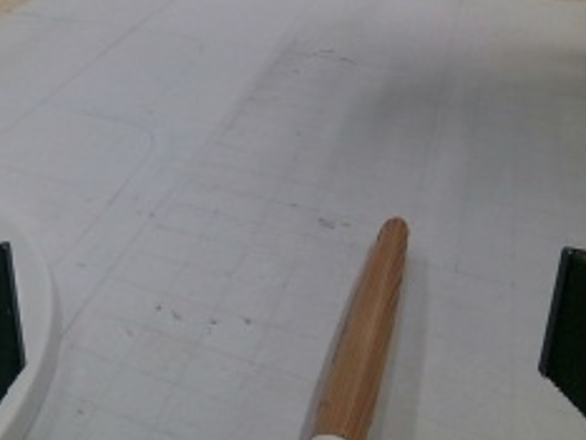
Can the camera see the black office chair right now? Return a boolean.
false
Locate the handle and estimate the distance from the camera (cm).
<360, 338>, 20 centimetres
